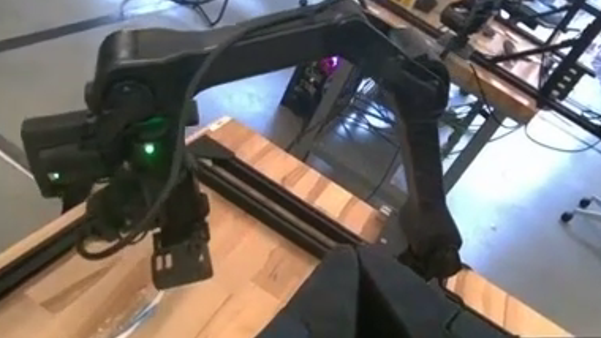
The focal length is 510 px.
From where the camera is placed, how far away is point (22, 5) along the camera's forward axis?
103.57 inches

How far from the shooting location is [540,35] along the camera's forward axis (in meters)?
2.29

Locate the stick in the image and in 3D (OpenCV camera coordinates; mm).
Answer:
(124, 329), at (-185, 169, 541)

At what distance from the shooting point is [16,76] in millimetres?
2180

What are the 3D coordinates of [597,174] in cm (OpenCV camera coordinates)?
(232.2, 4.3, 392.0)

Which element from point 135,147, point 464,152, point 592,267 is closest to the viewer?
point 135,147

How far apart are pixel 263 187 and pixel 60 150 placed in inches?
14.90

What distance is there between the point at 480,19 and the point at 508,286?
1285mm

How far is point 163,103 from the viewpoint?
0.44 meters

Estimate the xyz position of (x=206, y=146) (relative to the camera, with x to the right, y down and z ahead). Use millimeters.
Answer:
(-147, -36, 813)

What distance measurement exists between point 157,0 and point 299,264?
117.50 inches

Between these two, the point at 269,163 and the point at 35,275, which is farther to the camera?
the point at 269,163

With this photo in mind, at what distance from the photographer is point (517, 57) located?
1.94 m

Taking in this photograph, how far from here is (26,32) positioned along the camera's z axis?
8.061 feet

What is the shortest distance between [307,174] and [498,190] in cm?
251.4

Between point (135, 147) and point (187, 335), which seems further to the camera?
point (187, 335)

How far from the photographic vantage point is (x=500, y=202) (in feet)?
9.78

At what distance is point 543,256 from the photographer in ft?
8.81
